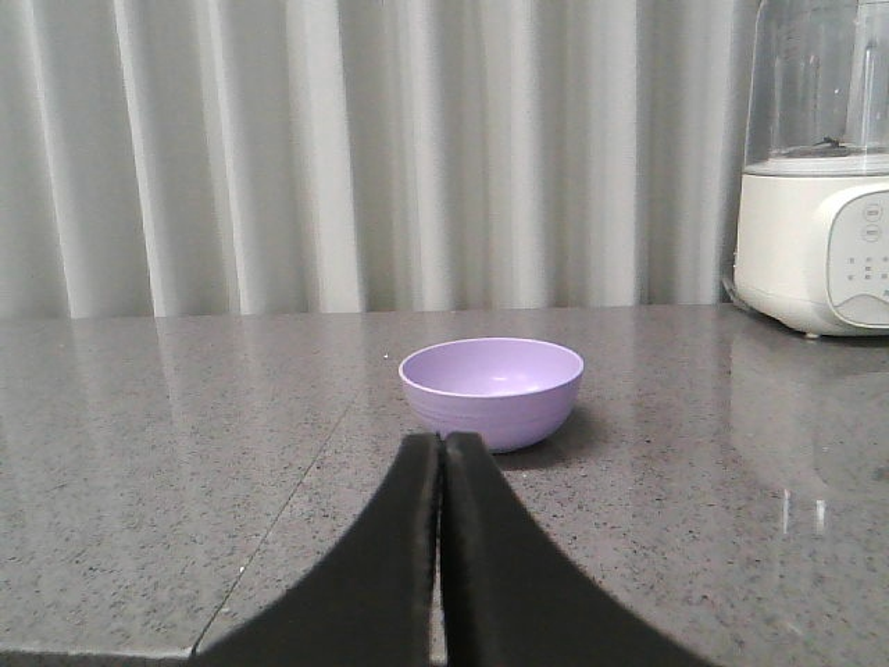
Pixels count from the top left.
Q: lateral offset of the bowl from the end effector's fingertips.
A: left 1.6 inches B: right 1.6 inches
B

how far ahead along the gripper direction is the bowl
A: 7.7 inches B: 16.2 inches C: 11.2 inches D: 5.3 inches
C

